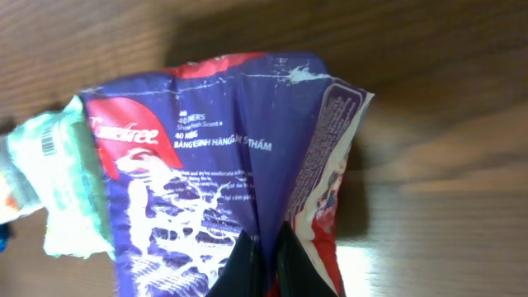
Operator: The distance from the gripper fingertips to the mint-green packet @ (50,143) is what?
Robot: 7.2 in.
